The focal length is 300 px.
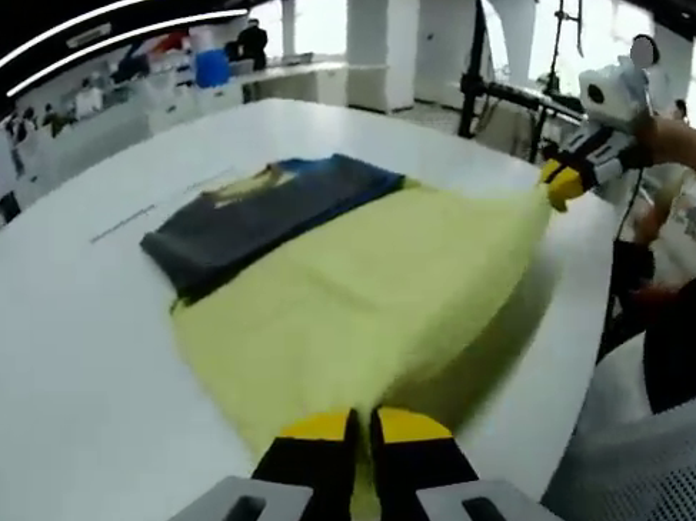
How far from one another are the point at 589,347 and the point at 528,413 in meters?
0.102

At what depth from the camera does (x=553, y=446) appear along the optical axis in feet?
0.471

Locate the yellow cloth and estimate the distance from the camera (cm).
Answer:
[362, 300], 22.4 cm

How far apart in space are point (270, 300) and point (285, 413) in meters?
0.100

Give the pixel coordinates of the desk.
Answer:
(49, 373)

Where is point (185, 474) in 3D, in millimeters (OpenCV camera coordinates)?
(-106, 133, 136)

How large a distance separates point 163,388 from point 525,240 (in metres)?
0.318

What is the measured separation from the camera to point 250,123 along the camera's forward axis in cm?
74.9

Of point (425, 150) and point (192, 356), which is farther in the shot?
point (425, 150)

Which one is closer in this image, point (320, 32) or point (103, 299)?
point (103, 299)

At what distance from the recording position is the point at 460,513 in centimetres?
4.3

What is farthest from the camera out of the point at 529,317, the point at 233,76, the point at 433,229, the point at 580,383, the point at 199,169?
the point at 233,76

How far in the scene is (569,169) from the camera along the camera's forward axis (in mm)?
237

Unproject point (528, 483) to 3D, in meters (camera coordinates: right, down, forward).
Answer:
(0.114, 0.140, 0.127)

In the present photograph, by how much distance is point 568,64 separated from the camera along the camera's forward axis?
2.490 meters

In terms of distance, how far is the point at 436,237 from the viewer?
11.24 inches

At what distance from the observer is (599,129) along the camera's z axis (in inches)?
8.84

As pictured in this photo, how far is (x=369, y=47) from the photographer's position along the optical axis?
3.547 meters

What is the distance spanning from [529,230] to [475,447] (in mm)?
186
